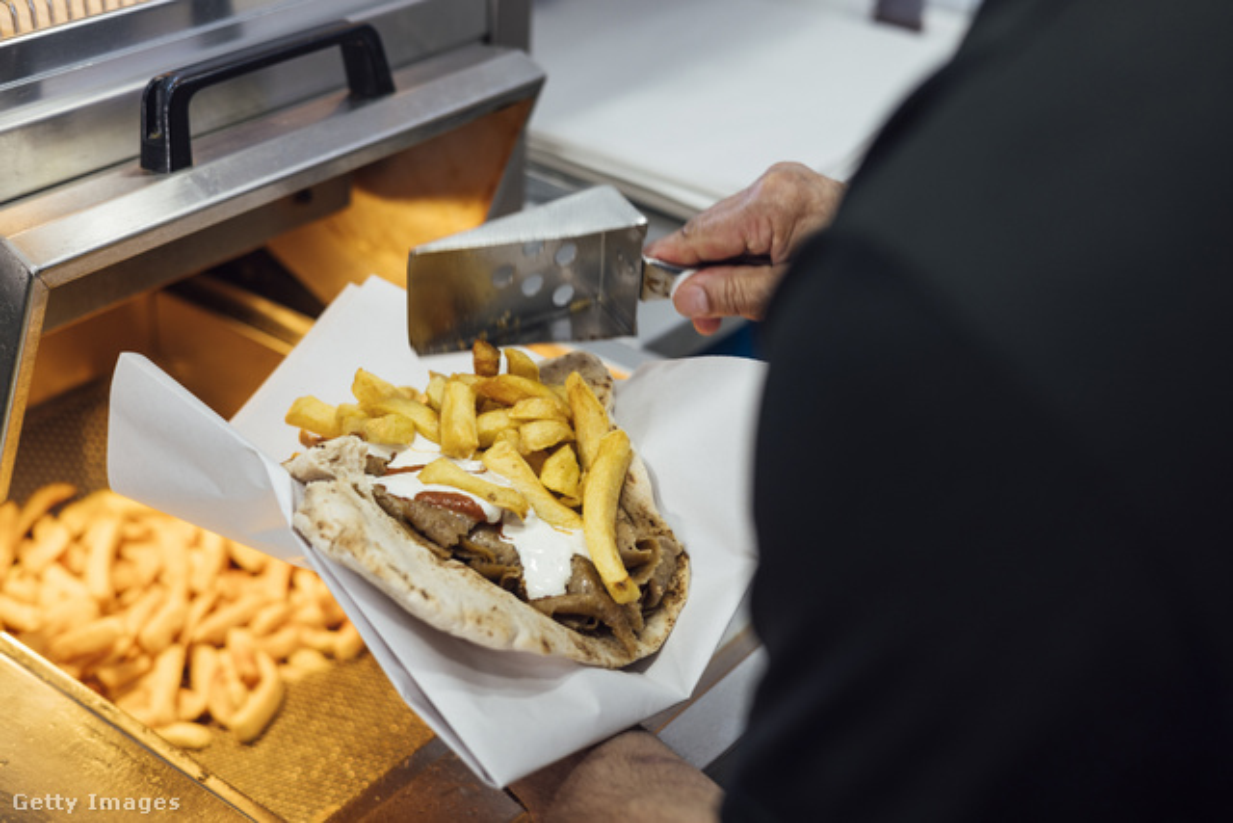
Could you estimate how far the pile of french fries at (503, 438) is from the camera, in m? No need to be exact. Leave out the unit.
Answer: 0.90
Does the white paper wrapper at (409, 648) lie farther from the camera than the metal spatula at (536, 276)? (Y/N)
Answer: N.
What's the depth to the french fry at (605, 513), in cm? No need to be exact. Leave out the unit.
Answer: 85
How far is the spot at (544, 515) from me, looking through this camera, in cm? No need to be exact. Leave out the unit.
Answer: 87
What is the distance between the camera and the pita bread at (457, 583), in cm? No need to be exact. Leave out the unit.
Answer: 80
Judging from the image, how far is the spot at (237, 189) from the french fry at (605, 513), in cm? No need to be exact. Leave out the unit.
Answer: 27
